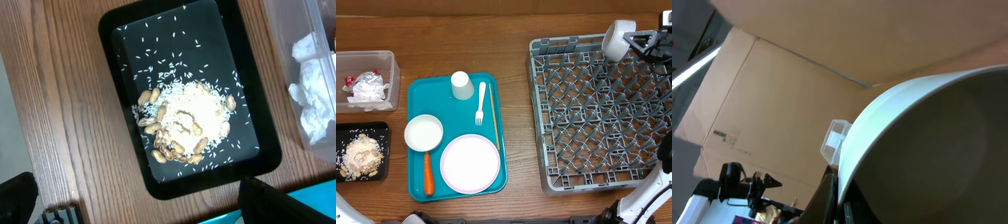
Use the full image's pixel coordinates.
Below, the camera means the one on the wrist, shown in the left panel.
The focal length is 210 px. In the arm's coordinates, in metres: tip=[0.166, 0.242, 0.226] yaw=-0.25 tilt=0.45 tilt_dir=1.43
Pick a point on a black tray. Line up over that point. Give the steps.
Black tray: pixel (203, 35)
Where the gripper would land: (145, 129)
Offset right in the picture ≈ 0.086 m
Offset up in the picture ≈ 0.141 m
Picture right, in the arm's axes = (cos(yaw), sin(yaw)) = (cos(-0.25), sin(-0.25)) = (0.969, -0.247)
Picture up, in the arm's axes = (-sin(yaw), cos(yaw)) = (0.247, 0.969)
Move = offset right × picture right + offset up × picture up = 0.086 × (0.969, -0.247) + 0.141 × (0.247, 0.969) = (0.118, 0.115) m
New position = tip + move = (0.166, 0.242) + (0.118, 0.115) = (0.284, 0.357) m
Distance to move = √(0.118² + 0.115²) = 0.165 m
Already lined up (within 0.02 m)? 0.165 ≥ 0.02, so no
